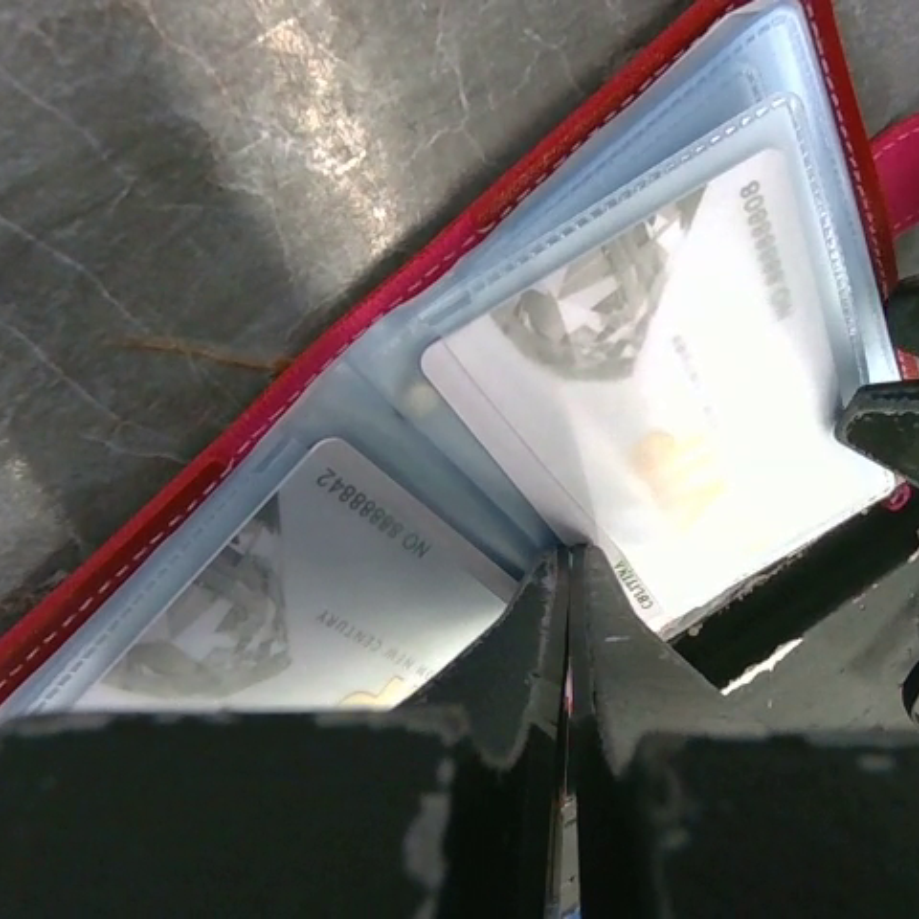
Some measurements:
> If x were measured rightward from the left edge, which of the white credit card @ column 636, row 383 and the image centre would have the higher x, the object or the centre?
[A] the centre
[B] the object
[B] the object
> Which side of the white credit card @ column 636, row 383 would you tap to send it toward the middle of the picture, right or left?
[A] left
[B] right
[B] right
